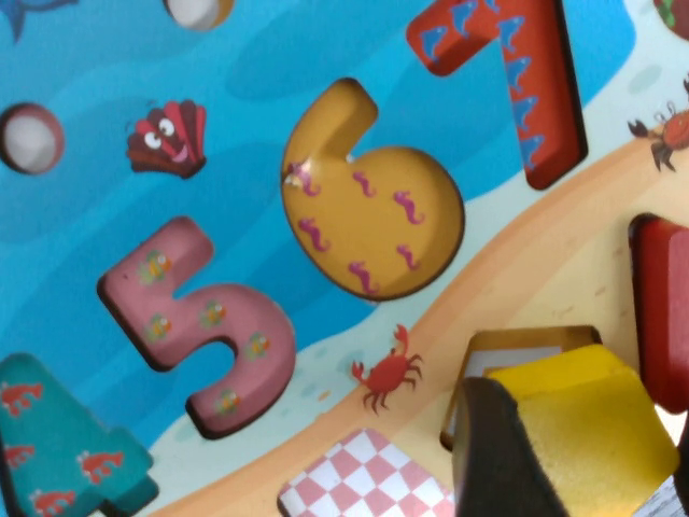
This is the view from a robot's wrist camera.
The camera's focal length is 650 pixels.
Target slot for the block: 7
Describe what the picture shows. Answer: A gripper holds a yellow block over a colourful sea-themed number puzzle board with shaped recesses and pictures of crabs and a shell.
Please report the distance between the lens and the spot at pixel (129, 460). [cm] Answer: 12.8cm.
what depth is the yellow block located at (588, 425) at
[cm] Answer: 11.1cm.
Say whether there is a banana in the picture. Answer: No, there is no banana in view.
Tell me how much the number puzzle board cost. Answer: The photo can't show what the board cost.
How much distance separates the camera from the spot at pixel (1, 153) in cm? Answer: 11.3cm.
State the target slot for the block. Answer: Slot 7
